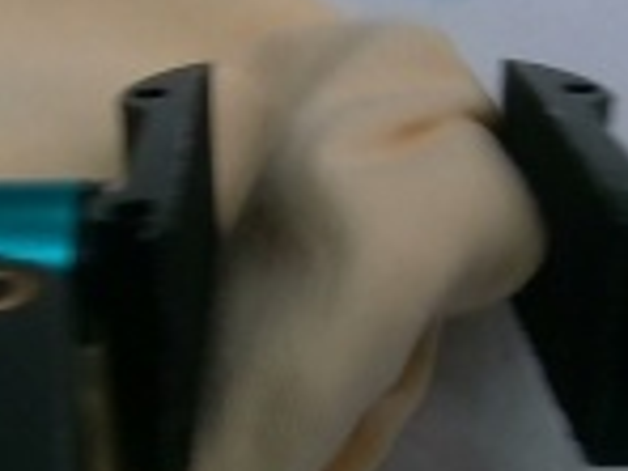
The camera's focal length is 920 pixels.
Estimate how far from the lens the spot at <379, 2> is. Use meters.
Answer: 0.130 m.
How far does the spot at <303, 286> lie from the point of view of this shot? Use meters.
Answer: 0.094 m.
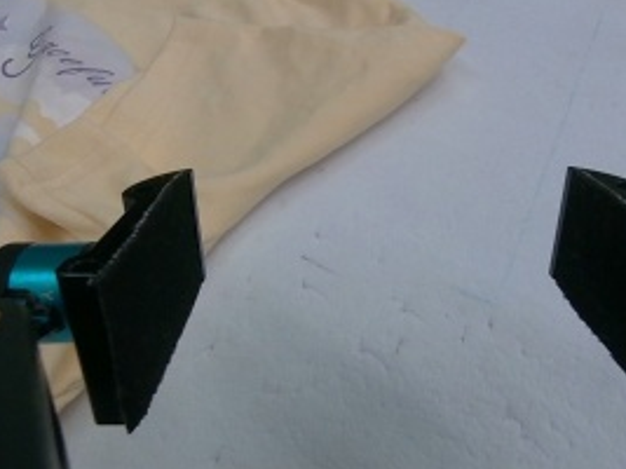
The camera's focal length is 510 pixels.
Estimate how far from the lens the spot at <566, 144> is. Use meters.
Answer: 0.211 m.
How far does the spot at <488, 467> lie from the point of view of this shot? Use meters.
Answer: 0.135 m.
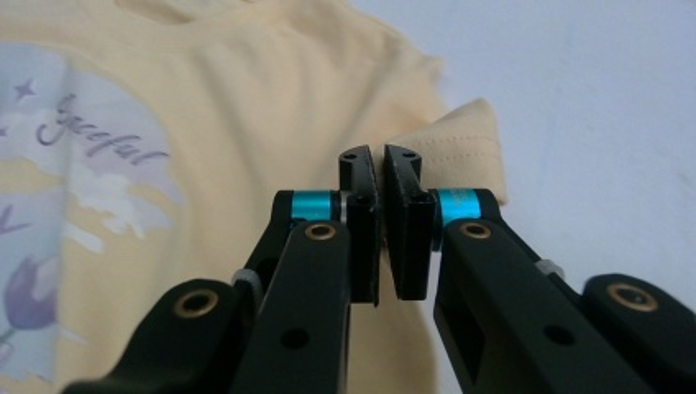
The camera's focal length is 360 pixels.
Estimate how far from the lens the spot at <240, 25> is. Use meters.
Answer: 0.203 m.
How far does the spot at <143, 84> lie from the point of view of this shot? Use meters.
Answer: 0.198 m.
